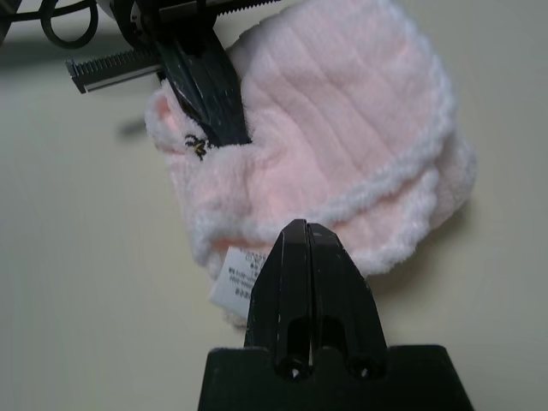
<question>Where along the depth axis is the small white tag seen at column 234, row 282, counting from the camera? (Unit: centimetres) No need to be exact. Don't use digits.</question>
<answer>twelve centimetres</answer>
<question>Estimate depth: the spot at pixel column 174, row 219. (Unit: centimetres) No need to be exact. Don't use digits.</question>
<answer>eighteen centimetres</answer>
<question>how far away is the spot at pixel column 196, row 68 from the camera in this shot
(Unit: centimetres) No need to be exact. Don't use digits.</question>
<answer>eighteen centimetres</answer>
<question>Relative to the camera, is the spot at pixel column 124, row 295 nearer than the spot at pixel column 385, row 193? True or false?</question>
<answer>false</answer>
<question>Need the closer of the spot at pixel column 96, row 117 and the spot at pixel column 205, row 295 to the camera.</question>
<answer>the spot at pixel column 205, row 295</answer>
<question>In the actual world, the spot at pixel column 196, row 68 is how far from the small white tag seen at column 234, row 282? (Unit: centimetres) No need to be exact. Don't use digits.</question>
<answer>twelve centimetres</answer>
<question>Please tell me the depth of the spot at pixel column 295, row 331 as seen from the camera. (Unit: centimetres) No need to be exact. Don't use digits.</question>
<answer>eight centimetres</answer>
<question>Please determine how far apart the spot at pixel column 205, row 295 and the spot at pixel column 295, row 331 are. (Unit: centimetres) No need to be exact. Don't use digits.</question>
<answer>nine centimetres</answer>
